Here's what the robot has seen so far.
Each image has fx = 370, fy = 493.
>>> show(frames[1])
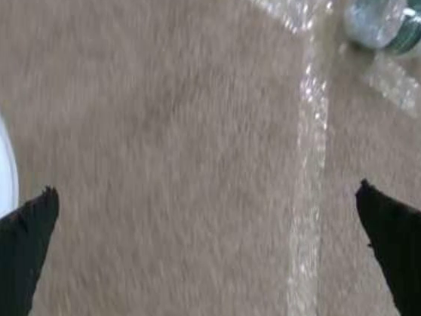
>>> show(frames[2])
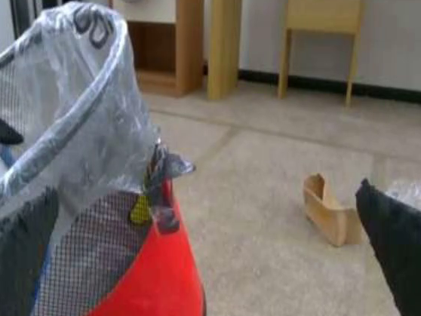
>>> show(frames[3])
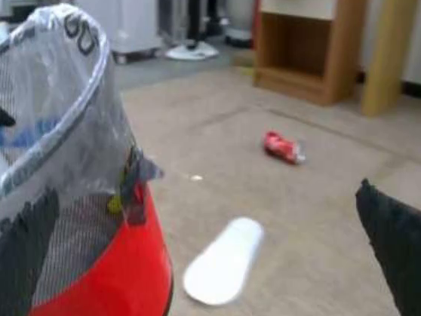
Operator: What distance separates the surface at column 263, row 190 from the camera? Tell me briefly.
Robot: It's about 103.0 cm away.
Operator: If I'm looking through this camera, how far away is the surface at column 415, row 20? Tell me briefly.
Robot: Somewhere near 180.7 cm.
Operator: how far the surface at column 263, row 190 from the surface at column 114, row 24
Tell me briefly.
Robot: roughly 153.9 cm
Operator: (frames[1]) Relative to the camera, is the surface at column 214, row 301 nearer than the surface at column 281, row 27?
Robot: Yes
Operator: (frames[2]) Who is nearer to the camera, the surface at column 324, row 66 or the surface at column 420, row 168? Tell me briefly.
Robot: Going with the surface at column 420, row 168.
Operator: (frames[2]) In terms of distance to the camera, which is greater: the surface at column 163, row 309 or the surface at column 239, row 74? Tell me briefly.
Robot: My answer is the surface at column 239, row 74.
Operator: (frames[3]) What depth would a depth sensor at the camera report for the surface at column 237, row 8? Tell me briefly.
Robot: Around 279.2 cm.
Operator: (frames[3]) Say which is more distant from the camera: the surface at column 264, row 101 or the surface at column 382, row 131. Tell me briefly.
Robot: The surface at column 264, row 101, it's more distant.
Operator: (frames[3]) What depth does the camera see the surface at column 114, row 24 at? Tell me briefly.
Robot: 221.5 cm from the camera.
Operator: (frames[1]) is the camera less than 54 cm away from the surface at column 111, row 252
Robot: Yes
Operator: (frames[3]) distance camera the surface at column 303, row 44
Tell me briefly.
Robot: Maybe 197.2 cm.
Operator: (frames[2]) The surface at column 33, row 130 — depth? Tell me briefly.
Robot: I'd estimate 38.9 cm.
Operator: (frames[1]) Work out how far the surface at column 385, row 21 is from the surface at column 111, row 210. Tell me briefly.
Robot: That's roughly 32.5 cm.
